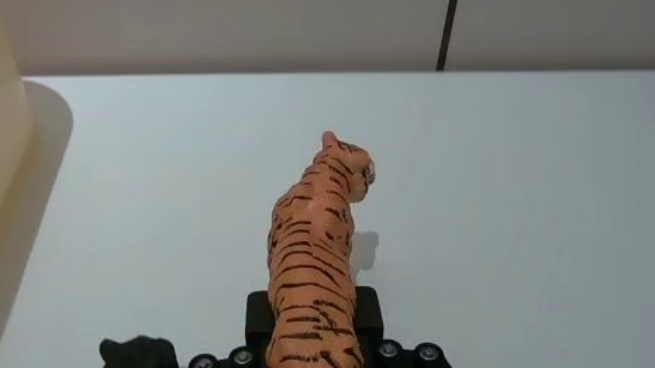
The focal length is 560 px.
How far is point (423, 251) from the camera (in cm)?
22.7
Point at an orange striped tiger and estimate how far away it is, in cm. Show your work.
Pixel: (314, 261)
Opposite edges: (268, 275), (354, 280)
Size in pixels = √((354 − 268)² + (280 − 275)²) = 86 px
Actual size ≈ 2.5 cm
Depth = focal length × actual size / size in pixels = 560 × 2.5 / 86 = 16.3 cm
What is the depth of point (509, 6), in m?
0.290
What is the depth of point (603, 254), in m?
0.223
